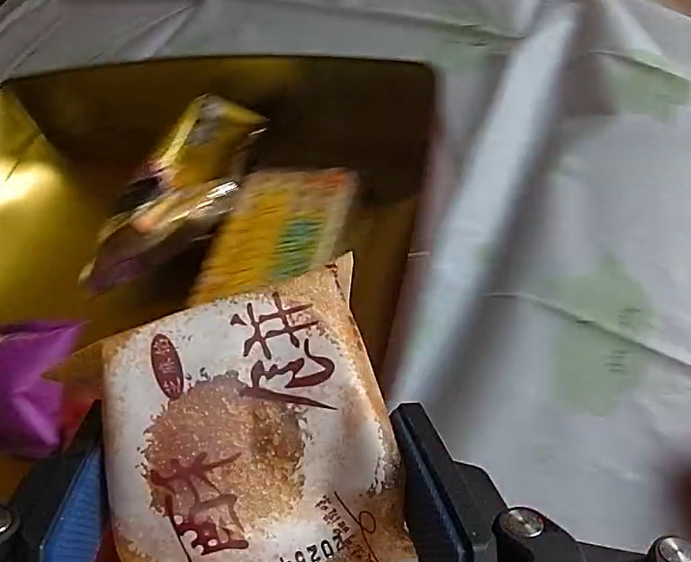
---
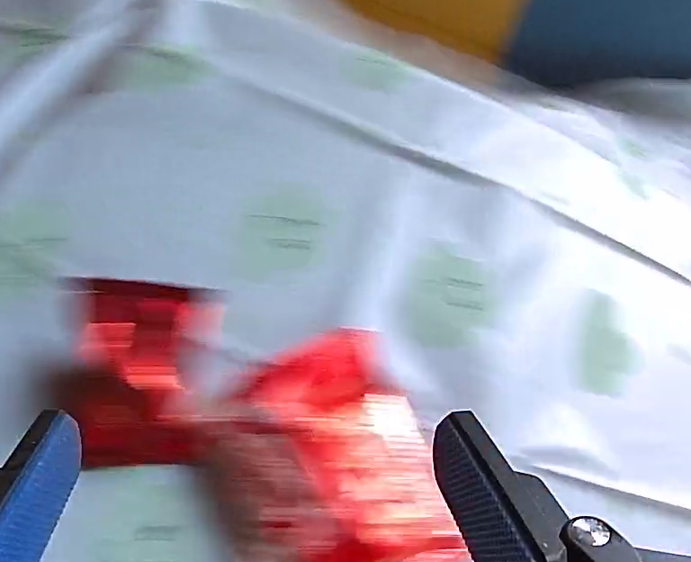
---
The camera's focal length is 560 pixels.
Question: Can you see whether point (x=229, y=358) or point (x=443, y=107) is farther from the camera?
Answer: point (x=443, y=107)

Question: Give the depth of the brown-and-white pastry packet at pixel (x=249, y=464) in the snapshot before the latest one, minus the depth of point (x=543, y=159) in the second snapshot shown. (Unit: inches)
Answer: -10.4 inches

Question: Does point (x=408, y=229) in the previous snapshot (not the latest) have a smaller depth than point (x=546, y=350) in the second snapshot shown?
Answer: yes

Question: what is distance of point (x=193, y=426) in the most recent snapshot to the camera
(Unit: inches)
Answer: 7.6 inches

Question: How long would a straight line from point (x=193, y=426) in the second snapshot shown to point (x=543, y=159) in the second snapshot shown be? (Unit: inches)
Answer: 11.4 inches

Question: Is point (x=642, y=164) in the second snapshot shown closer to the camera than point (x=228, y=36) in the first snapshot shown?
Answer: no

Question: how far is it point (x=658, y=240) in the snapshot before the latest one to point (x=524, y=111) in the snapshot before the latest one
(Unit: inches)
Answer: 3.7 inches

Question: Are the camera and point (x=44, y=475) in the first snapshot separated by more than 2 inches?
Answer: yes

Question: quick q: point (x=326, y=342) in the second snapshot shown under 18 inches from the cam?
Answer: yes

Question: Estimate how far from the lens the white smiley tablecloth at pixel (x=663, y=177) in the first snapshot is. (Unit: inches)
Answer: 9.3 inches

